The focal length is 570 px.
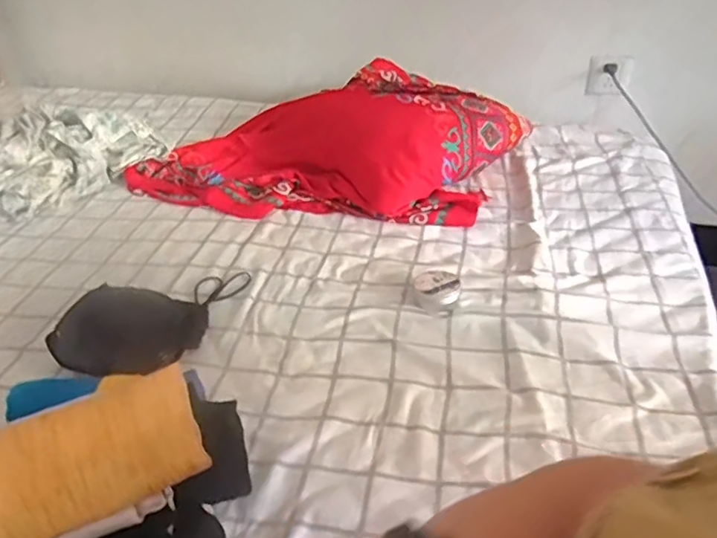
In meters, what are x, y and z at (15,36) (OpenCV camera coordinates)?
(-1.165, -0.792, 1.945)

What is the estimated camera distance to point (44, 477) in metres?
0.42

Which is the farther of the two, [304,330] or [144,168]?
[144,168]

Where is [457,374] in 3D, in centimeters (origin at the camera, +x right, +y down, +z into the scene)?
(12.1, 12.9, 70.0)

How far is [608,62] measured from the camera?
4.200 ft

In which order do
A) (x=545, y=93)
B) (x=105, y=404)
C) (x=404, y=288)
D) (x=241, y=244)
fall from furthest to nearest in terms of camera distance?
(x=545, y=93) > (x=241, y=244) > (x=404, y=288) > (x=105, y=404)

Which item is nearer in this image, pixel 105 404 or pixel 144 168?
pixel 105 404

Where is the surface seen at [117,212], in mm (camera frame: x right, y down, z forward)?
(-458, -108, 1087)

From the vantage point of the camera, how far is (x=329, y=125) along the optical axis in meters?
1.13

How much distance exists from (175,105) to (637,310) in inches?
49.42

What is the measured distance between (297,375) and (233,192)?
0.48 meters

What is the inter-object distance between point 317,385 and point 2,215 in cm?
75.1

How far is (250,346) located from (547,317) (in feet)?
1.30

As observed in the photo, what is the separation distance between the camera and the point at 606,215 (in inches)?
38.89

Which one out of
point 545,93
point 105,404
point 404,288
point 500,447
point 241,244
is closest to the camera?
point 105,404

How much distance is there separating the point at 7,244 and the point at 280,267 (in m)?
0.52

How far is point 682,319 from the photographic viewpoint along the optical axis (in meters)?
0.77

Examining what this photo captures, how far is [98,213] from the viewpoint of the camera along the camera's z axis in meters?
1.09

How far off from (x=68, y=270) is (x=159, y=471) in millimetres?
618

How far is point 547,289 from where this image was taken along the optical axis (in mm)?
805

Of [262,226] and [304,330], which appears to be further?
[262,226]

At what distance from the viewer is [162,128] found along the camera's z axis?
1391 millimetres

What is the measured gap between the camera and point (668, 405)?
65.9cm
